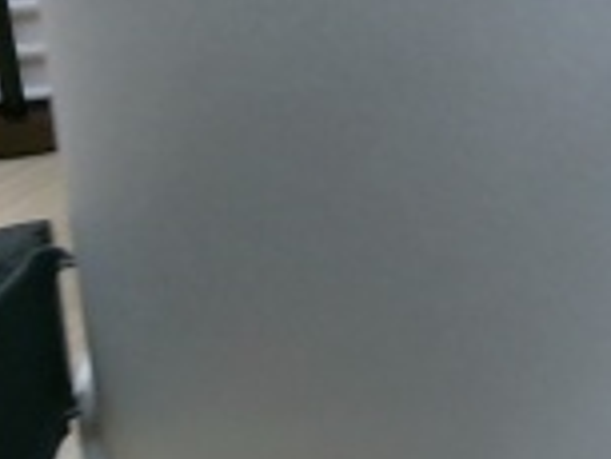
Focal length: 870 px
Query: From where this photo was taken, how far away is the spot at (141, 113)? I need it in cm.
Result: I'd say 6.1 cm.
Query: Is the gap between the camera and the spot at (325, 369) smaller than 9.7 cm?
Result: yep
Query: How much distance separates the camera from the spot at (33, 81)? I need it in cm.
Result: The camera is 27.2 cm from the spot at (33, 81).
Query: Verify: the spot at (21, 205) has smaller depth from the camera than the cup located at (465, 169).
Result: nope
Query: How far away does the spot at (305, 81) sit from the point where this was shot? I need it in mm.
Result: 53 mm, roughly.
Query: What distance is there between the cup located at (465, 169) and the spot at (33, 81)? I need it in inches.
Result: Somewhere around 9.5 in.
